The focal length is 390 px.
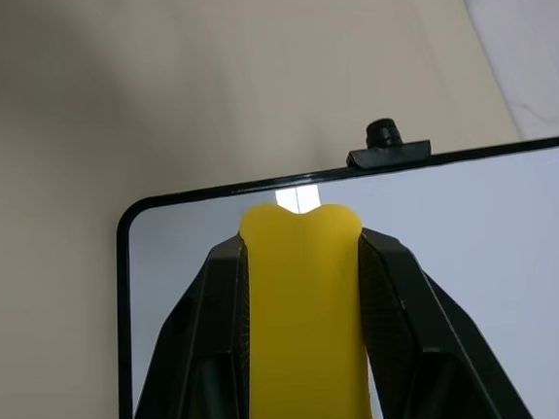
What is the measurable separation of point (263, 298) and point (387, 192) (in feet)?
0.253

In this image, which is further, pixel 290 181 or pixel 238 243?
pixel 290 181

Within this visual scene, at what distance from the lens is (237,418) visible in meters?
0.064

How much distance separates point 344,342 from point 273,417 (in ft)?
0.070

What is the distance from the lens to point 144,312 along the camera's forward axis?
134 mm

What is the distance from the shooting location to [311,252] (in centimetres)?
9.1

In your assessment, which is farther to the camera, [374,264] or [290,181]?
[290,181]

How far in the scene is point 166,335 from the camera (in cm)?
6.4

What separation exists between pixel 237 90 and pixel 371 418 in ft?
0.591

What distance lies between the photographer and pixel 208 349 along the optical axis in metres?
0.061

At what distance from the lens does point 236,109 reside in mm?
212

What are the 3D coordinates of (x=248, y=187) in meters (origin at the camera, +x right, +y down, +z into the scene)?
(-0.012, -0.008, 0.144)

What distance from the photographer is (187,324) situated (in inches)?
2.61

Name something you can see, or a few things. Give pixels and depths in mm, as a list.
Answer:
- yellow eraser (300, 309): 87 mm

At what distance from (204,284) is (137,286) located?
75mm

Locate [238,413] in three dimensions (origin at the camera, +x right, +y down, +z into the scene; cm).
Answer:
(-0.7, 3.5, 6.4)

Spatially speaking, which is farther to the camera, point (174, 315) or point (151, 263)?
point (151, 263)

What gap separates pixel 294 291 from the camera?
0.088 m
